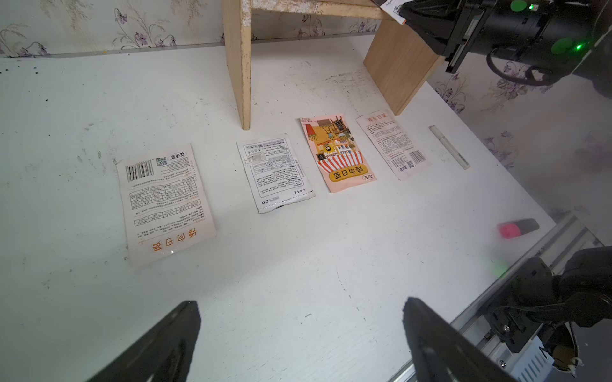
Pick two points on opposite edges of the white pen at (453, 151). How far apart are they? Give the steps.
Actual span ≈ 13.4 cm
Edge pixels: (431, 125), (468, 168)
Span in pixels = √((468 - 431)² + (168 - 125)²) = 57 px
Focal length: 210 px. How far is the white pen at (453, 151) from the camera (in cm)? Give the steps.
Distance = focal length · actual span / span in pixels = 210 · 13.4 / 57 = 49.4 cm
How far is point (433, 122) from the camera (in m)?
0.575
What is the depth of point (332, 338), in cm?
30.2
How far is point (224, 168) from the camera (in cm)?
38.3
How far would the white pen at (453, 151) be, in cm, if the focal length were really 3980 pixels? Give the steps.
Distance = focal length · actual span / span in pixels = 3980 · 13.4 / 57 = 935.6 cm
